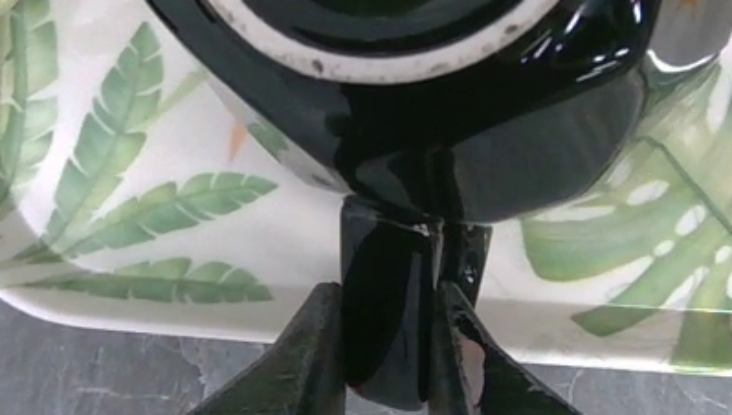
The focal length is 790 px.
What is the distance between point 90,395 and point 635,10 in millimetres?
183

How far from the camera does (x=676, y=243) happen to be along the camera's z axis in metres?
0.184

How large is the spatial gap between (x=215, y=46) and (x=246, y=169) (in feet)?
0.369

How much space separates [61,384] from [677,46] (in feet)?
0.608

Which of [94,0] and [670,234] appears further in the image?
[94,0]

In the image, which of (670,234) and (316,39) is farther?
(670,234)

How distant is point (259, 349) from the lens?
207 millimetres

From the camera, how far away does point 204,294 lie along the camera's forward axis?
0.201 meters

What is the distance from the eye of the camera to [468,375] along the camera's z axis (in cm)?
9.7

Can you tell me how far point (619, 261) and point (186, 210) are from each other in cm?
10.9

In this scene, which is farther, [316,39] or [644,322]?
[644,322]

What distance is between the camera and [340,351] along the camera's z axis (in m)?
0.123

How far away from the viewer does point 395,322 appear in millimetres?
137

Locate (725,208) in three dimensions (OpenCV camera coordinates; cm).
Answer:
(8.4, 0.0, 18.1)

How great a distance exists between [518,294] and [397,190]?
0.098 metres

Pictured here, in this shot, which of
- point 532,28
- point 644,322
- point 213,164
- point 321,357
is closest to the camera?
point 532,28

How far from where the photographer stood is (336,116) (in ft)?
0.293

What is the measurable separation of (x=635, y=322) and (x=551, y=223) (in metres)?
0.030

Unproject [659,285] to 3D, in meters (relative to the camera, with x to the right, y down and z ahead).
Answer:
(0.070, 0.018, 0.185)

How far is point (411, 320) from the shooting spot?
137mm

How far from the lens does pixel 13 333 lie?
0.219 m

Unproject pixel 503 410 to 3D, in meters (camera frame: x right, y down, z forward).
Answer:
(0.015, 0.022, 0.087)

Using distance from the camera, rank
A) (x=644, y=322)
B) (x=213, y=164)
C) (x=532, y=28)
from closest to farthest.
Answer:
(x=532, y=28) → (x=644, y=322) → (x=213, y=164)
